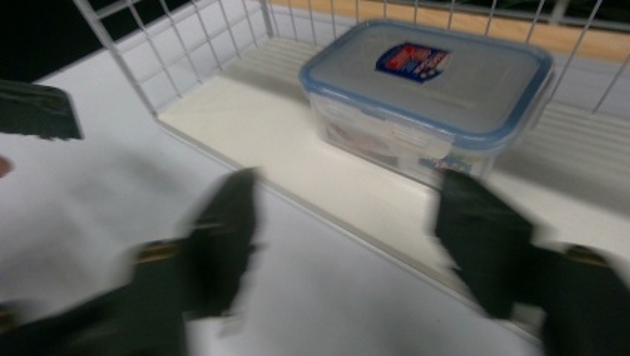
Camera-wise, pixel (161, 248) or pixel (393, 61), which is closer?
pixel (161, 248)
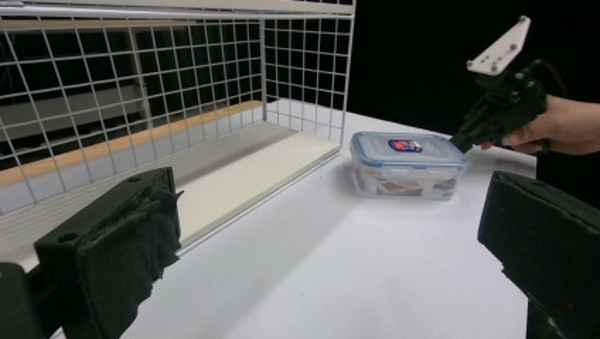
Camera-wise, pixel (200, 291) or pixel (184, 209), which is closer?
pixel (200, 291)
